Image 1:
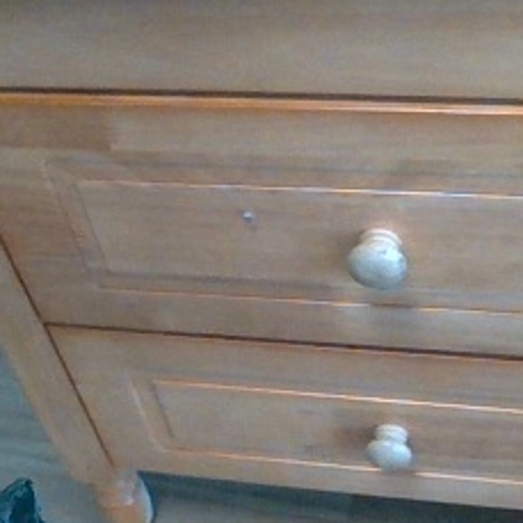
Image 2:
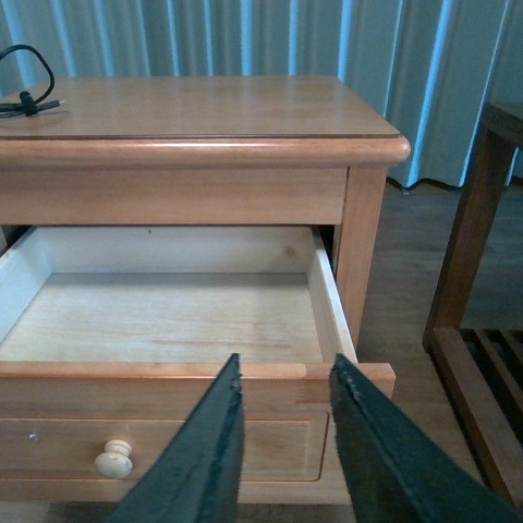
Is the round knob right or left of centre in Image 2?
left

